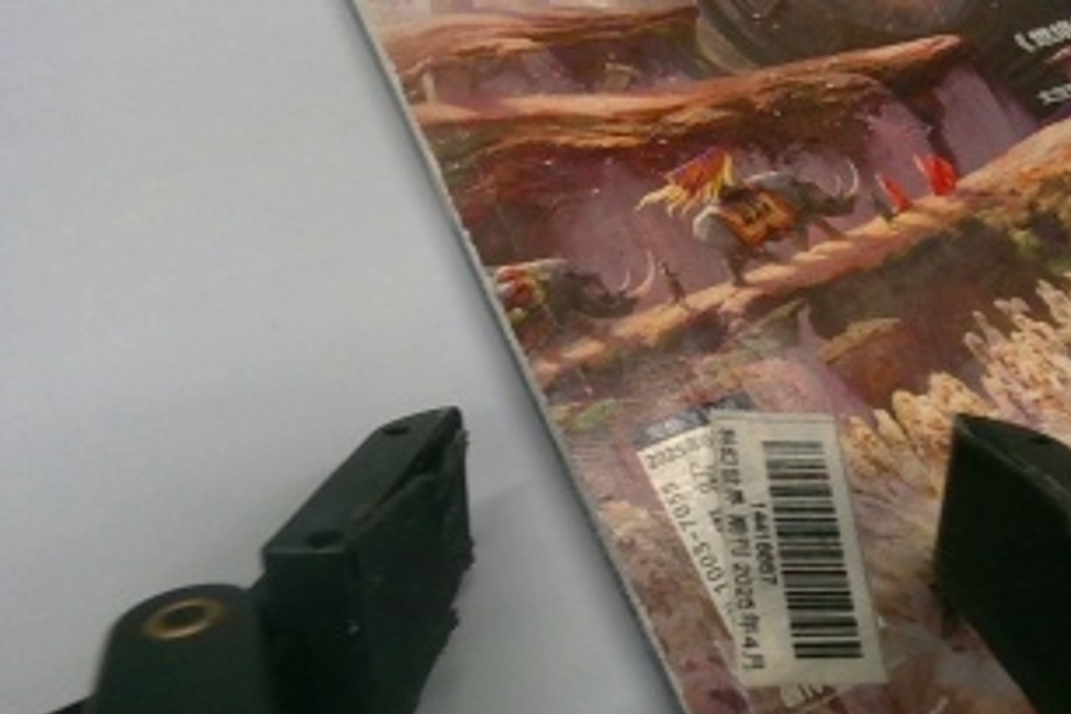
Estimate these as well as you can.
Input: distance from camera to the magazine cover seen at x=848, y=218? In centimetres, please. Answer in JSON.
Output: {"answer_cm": 14.4}
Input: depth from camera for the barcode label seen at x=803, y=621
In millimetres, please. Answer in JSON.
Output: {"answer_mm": 105}
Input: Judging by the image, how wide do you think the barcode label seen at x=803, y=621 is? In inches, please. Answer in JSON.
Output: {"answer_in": 0.8}
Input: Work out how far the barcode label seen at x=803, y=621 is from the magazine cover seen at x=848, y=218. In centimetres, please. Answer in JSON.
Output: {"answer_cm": 7.9}
